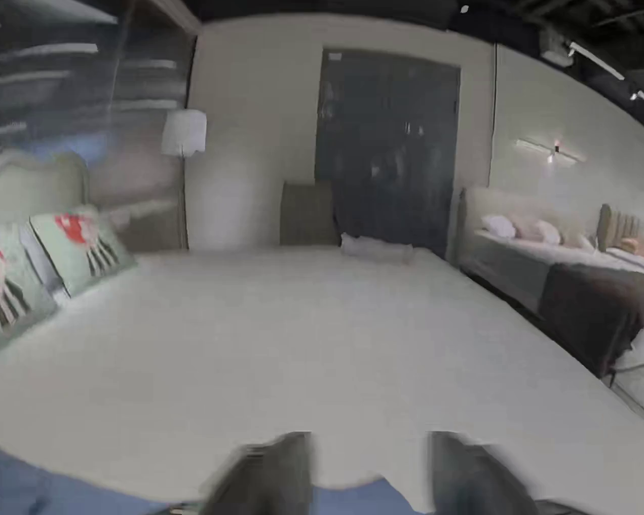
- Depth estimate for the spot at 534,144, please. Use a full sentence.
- Looking through the camera, the spot at 534,144 is about 103.3 inches away.
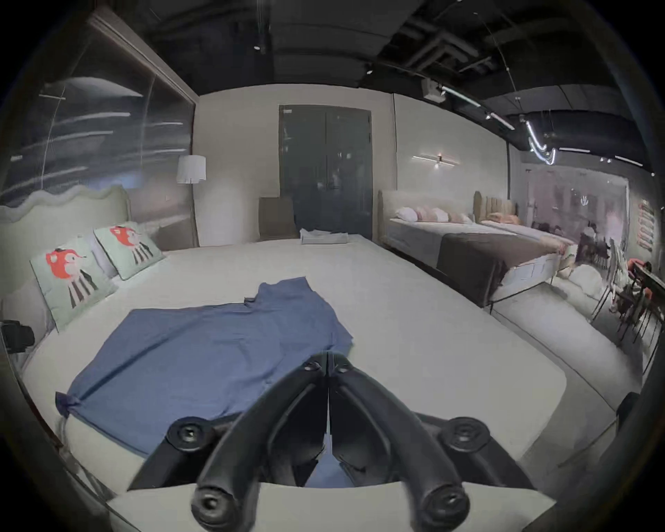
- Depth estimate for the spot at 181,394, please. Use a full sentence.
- Looking through the camera, the spot at 181,394 is about 8.7 inches away.
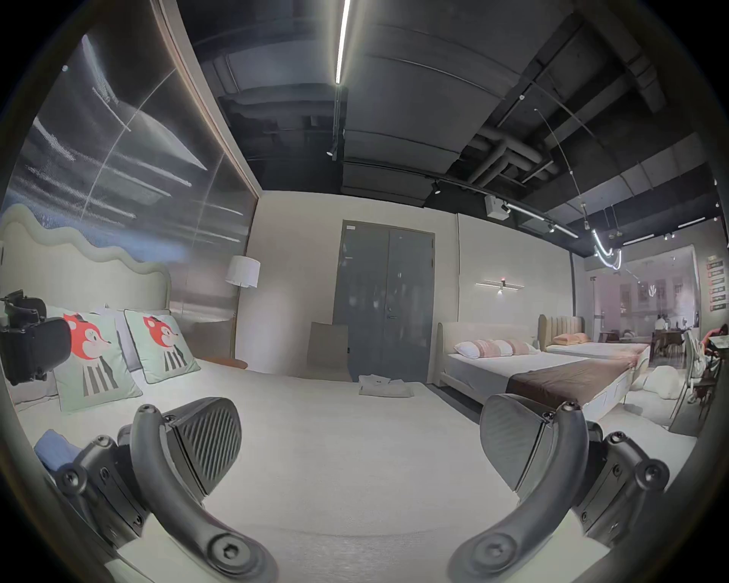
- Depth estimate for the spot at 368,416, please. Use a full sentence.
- Looking through the camera, the spot at 368,416 is about 32.5 inches away.
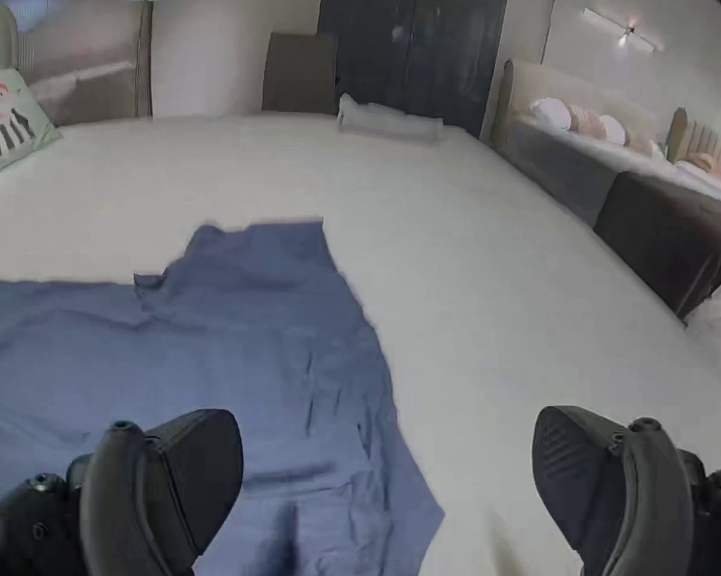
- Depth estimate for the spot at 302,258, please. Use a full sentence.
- Looking through the camera, the spot at 302,258 is about 13.6 inches away.
